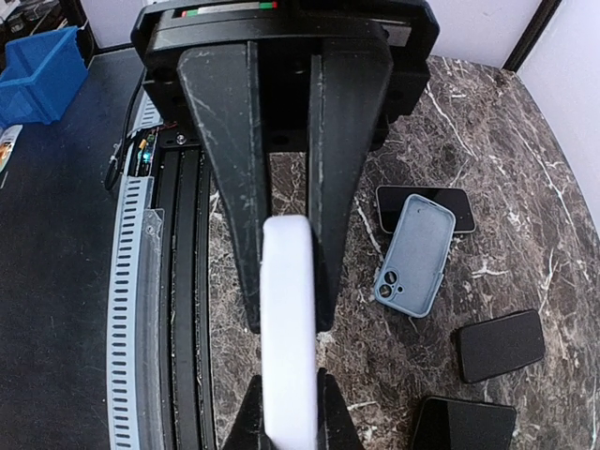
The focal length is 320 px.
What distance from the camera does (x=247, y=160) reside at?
77 mm

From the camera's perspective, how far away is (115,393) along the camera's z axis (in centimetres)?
29.6

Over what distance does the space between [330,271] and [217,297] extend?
299mm

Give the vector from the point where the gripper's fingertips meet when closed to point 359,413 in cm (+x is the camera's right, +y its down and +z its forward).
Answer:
(7.5, 15.7, 21.7)

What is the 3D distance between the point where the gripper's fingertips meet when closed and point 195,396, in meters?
0.274

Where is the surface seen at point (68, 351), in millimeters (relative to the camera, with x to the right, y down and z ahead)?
(-273, 153, 309)

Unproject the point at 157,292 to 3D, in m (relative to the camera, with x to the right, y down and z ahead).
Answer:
(-0.157, 0.078, 0.350)

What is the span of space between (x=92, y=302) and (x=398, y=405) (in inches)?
15.16

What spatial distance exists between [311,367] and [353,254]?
1.086 ft

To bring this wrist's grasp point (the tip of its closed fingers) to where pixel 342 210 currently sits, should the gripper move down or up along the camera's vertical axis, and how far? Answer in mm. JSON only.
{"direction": "up", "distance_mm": 56}

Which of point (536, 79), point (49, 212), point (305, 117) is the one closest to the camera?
point (305, 117)

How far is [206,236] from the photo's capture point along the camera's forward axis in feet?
1.263

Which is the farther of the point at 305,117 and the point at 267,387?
the point at 305,117

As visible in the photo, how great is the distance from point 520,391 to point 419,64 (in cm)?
44.6

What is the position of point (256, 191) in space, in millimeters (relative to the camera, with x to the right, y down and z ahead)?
(-9, -8, 78)

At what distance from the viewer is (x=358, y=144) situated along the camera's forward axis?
77 millimetres

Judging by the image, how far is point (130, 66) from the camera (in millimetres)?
510

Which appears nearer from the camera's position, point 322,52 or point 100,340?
point 322,52

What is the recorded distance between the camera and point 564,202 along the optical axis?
1.486 ft

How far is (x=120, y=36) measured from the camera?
52.2 cm

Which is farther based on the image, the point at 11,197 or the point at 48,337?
the point at 11,197

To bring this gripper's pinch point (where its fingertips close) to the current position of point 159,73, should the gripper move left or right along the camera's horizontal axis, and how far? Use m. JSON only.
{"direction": "left", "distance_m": 0.041}

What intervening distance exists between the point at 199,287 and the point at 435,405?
1.017 ft

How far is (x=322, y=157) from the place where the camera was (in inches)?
3.04

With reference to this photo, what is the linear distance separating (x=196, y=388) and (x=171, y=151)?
319 millimetres

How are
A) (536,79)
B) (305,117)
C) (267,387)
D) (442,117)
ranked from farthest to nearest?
(536,79), (442,117), (305,117), (267,387)

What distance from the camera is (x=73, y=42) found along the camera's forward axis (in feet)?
1.374
